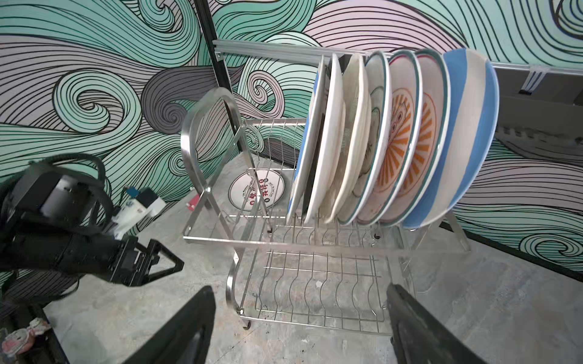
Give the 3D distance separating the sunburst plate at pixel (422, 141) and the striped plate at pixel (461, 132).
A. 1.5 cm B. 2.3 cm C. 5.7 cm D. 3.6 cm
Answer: D. 3.6 cm
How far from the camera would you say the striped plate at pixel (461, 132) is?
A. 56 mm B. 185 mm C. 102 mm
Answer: B. 185 mm
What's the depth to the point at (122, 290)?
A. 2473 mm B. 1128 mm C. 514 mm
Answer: C. 514 mm
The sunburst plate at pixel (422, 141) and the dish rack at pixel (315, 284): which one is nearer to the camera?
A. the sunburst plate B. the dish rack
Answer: A. the sunburst plate
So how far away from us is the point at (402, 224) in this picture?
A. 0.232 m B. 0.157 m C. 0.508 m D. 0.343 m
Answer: A. 0.232 m
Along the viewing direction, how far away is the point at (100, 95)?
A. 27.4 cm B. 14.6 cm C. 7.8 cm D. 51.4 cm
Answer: D. 51.4 cm
